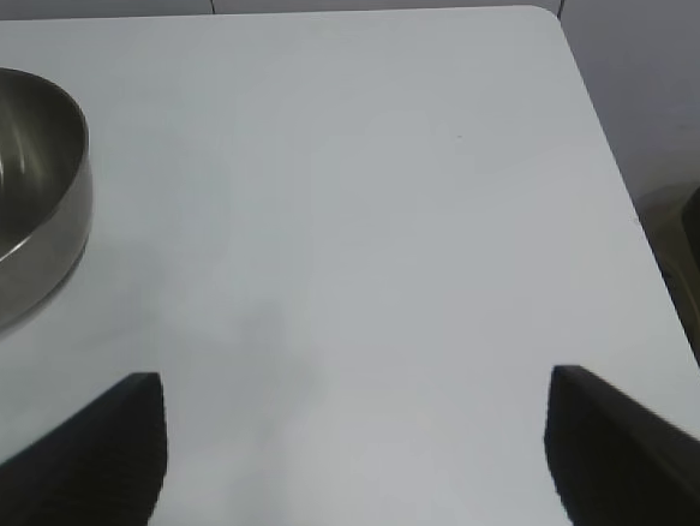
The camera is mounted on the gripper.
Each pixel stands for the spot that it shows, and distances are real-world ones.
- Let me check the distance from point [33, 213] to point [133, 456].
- 0.408 meters.
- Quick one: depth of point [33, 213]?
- 0.456 meters.
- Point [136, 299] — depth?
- 0.416 meters.
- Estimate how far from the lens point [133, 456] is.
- 0.106 meters.
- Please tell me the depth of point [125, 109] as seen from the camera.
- 0.542 meters.
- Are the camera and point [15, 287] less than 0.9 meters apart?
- Yep.
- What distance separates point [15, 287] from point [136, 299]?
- 0.079 meters.
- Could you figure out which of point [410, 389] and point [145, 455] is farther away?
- Point [410, 389].
